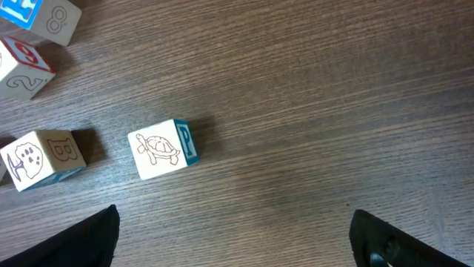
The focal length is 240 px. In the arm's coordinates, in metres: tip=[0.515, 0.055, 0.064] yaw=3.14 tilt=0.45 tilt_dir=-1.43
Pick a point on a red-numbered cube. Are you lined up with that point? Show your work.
Red-numbered cube: at (27, 73)
Going straight down, the gripper lands at: (242, 185)
Error right in the picture ≈ -0.146 m
Error up in the picture ≈ 0.077 m
Picture right, in the arm's axes = (cos(yaw), sin(yaw)) = (cos(3.14), sin(3.14)) = (-1.000, 0.002)
Picture up, in the arm's axes = (-sin(yaw), cos(yaw)) = (-0.002, -1.000)
Move = error right × picture right + error up × picture up = -0.146 × (-1.000, 0.002) + 0.077 × (-0.002, -1.000) = (0.146, -0.077) m
Goal = tip + move = (0.515, 0.055) + (0.146, -0.077) = (0.661, -0.022) m
Length of the move = √(0.146² + (-0.077)²) = 0.165 m
Lined up (within 0.02 m)? 0.165 ≥ 0.02, so no
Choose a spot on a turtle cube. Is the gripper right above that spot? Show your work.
Turtle cube: at (161, 143)
Going straight down, the gripper lands at: (242, 185)
Error right in the picture ≈ -0.046 m
Error up in the picture ≈ 0.030 m
Picture right, in the arm's axes = (cos(yaw), sin(yaw)) = (cos(3.14), sin(3.14)) = (-1.000, 0.002)
Picture up, in the arm's axes = (-sin(yaw), cos(yaw)) = (-0.002, -1.000)
Move = error right × picture right + error up × picture up = -0.046 × (-1.000, 0.002) + 0.030 × (-0.002, -1.000) = (0.046, -0.030) m
Goal = tip + move = (0.515, 0.055) + (0.046, -0.030) = (0.561, 0.025) m
Length of the move = √(0.046² + (-0.030)²) = 0.055 m
Lined up (within 0.02 m)? 0.055 ≥ 0.02, so no
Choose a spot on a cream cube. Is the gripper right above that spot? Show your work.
Cream cube: at (43, 156)
Going straight down, the gripper lands at: (242, 185)
Error right in the picture ≈ -0.124 m
Error up in the picture ≈ 0.021 m
Picture right, in the arm's axes = (cos(yaw), sin(yaw)) = (cos(3.14), sin(3.14)) = (-1.000, 0.002)
Picture up, in the arm's axes = (-sin(yaw), cos(yaw)) = (-0.002, -1.000)
Move = error right × picture right + error up × picture up = -0.124 × (-1.000, 0.002) + 0.021 × (-0.002, -1.000) = (0.124, -0.021) m
Goal = tip + move = (0.515, 0.055) + (0.124, -0.021) = (0.639, 0.034) m
Length of the move = √(0.124² + (-0.021)²) = 0.126 m
Lined up (within 0.02 m)? 0.126 ≥ 0.02, so no
